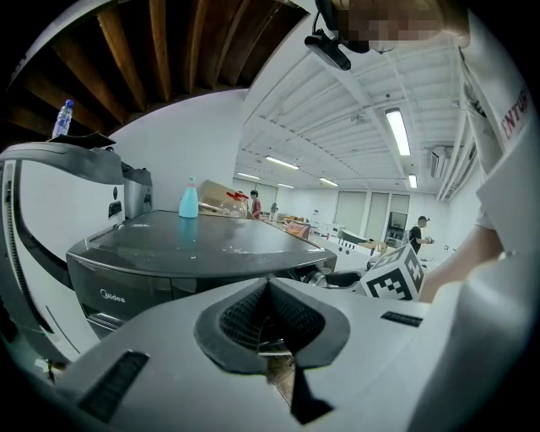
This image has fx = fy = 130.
Report the depth value at the spot at pixel [219, 169]. No need to be exact.

1.60 metres

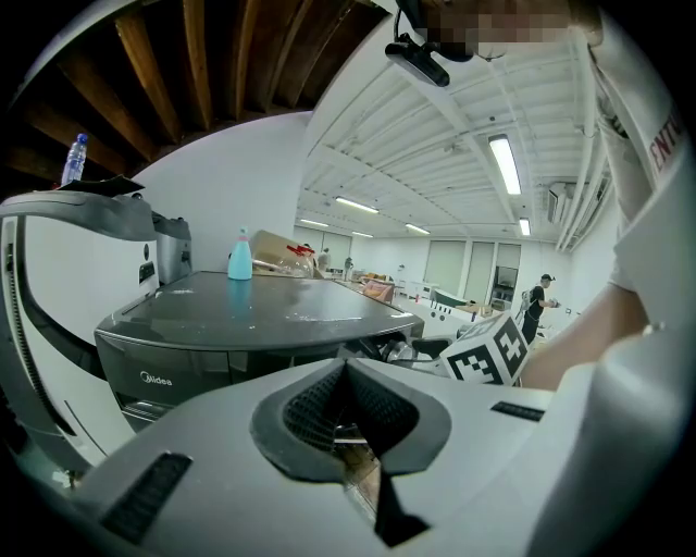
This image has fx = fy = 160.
Report the depth value at the spot at pixel [378, 146]. No need to be exact.

1.92 metres

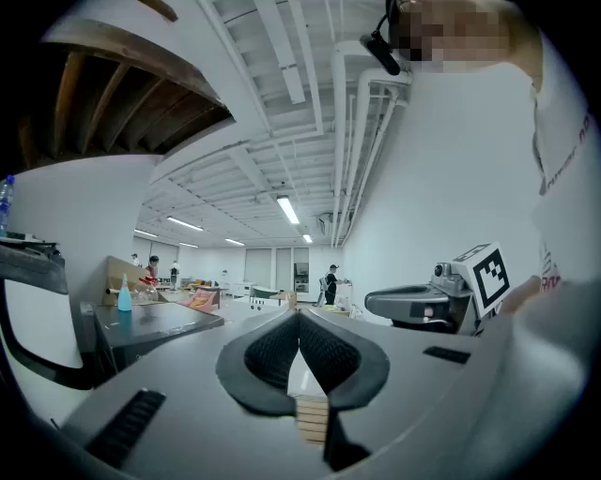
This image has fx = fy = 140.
Report the depth value at the spot at pixel [306, 289]. No need to be exact.

4.87 metres

